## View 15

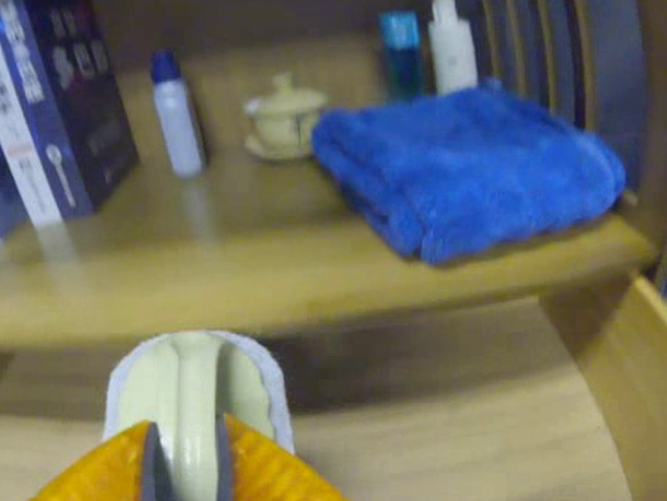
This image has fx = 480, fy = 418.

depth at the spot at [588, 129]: 33.0 cm
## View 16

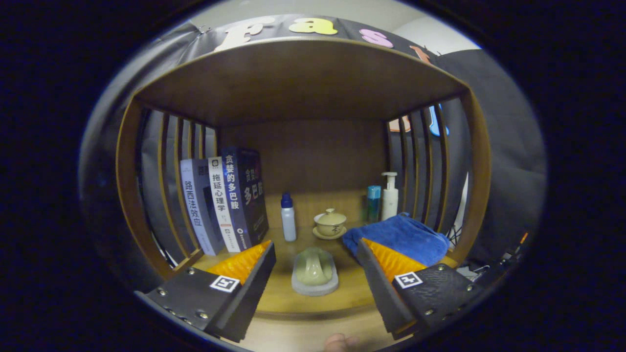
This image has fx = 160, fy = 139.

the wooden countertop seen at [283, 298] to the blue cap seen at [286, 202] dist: 24.1 cm
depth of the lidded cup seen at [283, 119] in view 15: 41.8 cm
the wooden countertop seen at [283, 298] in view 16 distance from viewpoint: 17.7 cm
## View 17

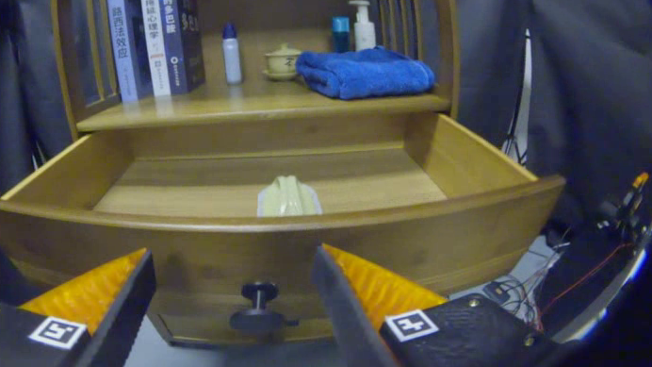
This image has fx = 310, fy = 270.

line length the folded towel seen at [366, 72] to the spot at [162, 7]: 39.0 cm
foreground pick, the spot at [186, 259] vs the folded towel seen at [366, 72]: the spot at [186, 259]
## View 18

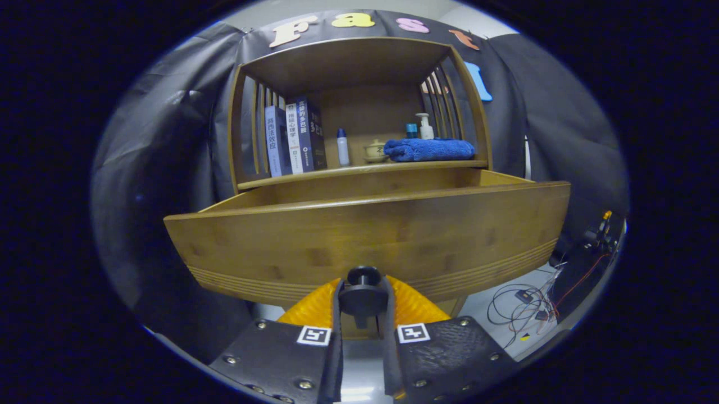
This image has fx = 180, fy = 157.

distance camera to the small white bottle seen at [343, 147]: 56.5 cm
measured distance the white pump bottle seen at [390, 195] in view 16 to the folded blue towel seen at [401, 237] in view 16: 17.2 cm
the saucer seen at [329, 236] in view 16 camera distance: 37.2 cm
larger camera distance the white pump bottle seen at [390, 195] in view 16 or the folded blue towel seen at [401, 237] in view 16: the white pump bottle
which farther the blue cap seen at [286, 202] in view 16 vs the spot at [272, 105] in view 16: the blue cap seen at [286, 202] in view 16
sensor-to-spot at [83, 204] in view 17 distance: 32.2 cm
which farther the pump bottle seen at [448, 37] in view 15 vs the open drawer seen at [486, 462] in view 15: the pump bottle
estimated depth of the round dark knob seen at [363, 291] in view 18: 11.3 cm
